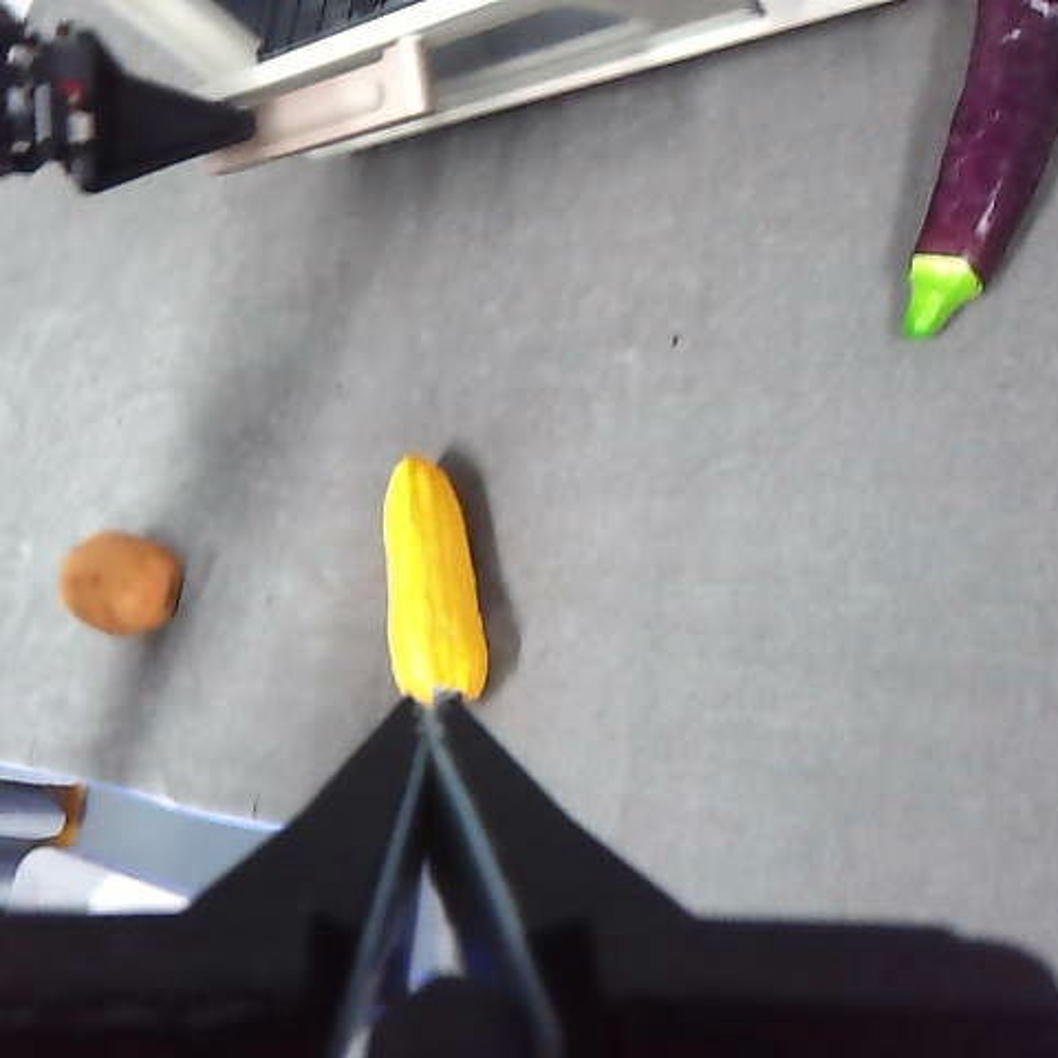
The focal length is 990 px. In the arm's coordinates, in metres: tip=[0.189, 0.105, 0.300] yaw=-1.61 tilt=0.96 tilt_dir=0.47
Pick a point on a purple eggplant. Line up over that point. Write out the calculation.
Purple eggplant: pixel (1030, 54)
Going straight down, the gripper lands at: (905, 881)
Gap right in the image ≈ 0.105 m
Gap up in the image ≈ 0.280 m
Image right, in the arm's axes = (cos(yaw), sin(yaw)) = (cos(-1.61), sin(-1.61)) = (-0.039, -0.999)
Image up, in the arm's axes = (-sin(yaw), cos(yaw)) = (0.999, -0.039)
Move = gap right · image right + gap up · image up = 0.105 · (-0.039, -0.999) + 0.280 · (0.999, -0.039) = (0.276, -0.116) m
Target = tip + move = (0.189, 0.105) + (0.276, -0.116) = (0.465, -0.011) m
Distance to move = √(0.276² + (-0.116)²) = 0.299 m
Already lined up (within 0.02 m)? 0.299 ≥ 0.02, so no
